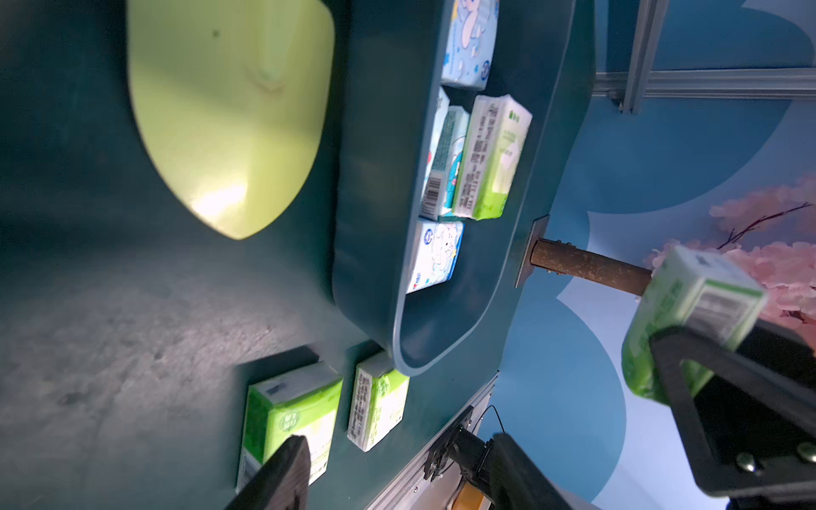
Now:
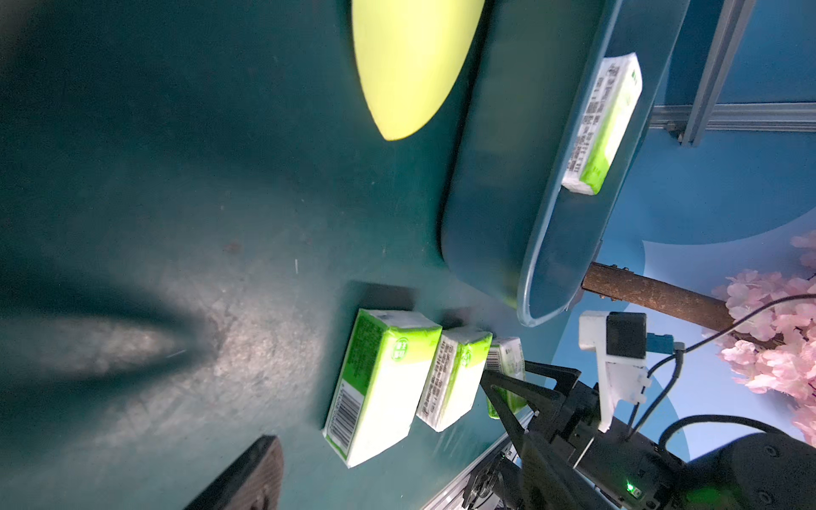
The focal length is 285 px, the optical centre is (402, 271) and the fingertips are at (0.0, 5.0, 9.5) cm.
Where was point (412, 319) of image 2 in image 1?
[308, 380]
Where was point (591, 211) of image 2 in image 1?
[497, 231]
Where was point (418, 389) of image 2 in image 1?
[326, 436]
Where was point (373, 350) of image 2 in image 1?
[263, 427]
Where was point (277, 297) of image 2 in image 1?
[143, 413]
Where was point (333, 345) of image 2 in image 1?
[228, 422]
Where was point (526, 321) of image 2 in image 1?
[410, 372]
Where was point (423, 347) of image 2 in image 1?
[321, 405]
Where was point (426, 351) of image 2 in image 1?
[325, 406]
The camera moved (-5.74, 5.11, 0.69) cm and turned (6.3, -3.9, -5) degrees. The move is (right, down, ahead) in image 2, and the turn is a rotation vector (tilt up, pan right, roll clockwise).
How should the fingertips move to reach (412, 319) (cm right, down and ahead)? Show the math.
Match in image 1: (308, 380)
Lens distortion: small
Corrected for the turn = (308, 380) rotated by (-6.3, 3.9, 5) degrees = (314, 407)
Disparity in x = 314 − 412 = -98 px
Pixels from centre = 314 − 402 = -88 px
Depth = (focal length × move right − pixels from centre × move ahead) ÷ disparity = (285 × (-5.74) − (-88) × 0.69) ÷ (-98) = (-1635.9 − (-60.72)) ÷ (-98) = -1575.18 ÷ (-98) = 16.1 cm
Right of the camera ≈ 0.5 cm
Down from the camera ≈ 2.5 cm
From the fingertips = (right, down, depth) − fingertips = (0.5, 2.5, 16.1) − (0.0, 5.0, 9.5) = (0.5, -2.5, 6.6) cm
Would closing now pinch that exact spot? no
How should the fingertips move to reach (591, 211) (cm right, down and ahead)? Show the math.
Match in image 1: (497, 231)
Lens distortion: small
Corrected for the turn = (497, 231) rotated by (-6.3, 3.9, 5) degrees = (520, 271)
Disparity in x = 520 − 591 = -71 px
Pixels from centre = 520 − 402 = 118 px
Depth = (focal length × move right − pixels from centre × move ahead) ÷ disparity = (285 × (-5.74) − 118 × 0.69) ÷ (-71) = (-1635.9 − 81.42) ÷ (-71) = -1717.32 ÷ (-71) = 24.2 cm
Right of the camera ≈ 16.1 cm
Down from the camera ≈ -4.8 cm
From the fingertips = (right, down, depth) − fingertips = (16.1, -4.8, 24.2) − (0.0, 5.0, 9.5) = (16.1, -9.8, 14.7) cm
Would closing now pinch that exact spot? no
